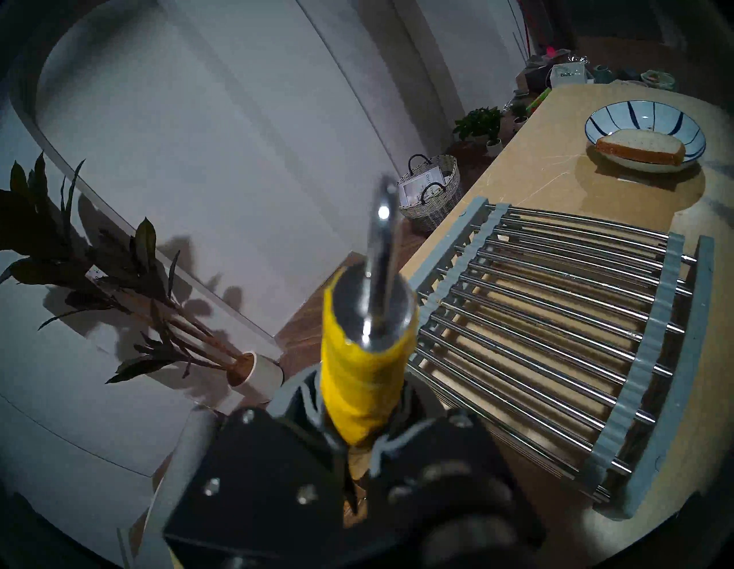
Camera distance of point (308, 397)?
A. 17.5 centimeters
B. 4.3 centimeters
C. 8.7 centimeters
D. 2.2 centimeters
C.
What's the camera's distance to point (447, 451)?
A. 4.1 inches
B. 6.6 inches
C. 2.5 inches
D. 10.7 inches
C.
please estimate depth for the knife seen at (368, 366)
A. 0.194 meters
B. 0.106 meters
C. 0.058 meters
C.
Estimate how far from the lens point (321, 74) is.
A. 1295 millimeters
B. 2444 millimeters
A.
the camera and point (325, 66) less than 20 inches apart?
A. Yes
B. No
B.
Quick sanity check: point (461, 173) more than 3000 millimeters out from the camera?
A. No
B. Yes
A.
